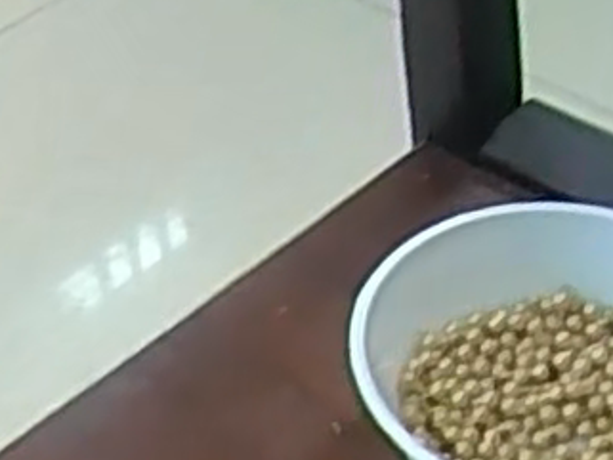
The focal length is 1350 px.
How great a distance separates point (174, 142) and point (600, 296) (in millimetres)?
947

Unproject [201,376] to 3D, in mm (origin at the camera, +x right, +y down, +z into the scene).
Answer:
(-34, 47, 429)

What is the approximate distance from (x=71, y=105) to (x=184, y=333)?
3.078 ft

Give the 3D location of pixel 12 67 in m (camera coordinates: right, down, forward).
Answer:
(-0.303, -0.168, 1.374)

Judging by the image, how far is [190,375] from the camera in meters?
0.428

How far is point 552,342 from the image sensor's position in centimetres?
41.2

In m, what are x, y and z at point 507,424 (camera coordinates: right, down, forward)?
(0.058, 0.056, 0.396)

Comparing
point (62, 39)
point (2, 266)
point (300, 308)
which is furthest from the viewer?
point (62, 39)

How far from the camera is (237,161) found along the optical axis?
1.314 metres

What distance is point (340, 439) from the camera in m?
0.404

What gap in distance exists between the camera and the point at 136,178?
1.296 metres

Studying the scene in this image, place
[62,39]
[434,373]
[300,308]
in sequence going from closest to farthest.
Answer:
[434,373]
[300,308]
[62,39]

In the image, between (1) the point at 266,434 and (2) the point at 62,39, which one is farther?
(2) the point at 62,39

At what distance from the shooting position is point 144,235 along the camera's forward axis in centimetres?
126.2

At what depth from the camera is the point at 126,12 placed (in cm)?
145.0

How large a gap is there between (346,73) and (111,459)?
0.961 m

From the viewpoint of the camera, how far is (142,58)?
4.544 feet

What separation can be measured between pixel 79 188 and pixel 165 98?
0.445 ft

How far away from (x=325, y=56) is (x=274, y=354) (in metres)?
0.945

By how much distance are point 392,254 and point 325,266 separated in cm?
6.2

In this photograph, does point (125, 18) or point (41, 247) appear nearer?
point (41, 247)

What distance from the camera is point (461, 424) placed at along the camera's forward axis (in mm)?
393

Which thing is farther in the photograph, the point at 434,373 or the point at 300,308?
the point at 300,308
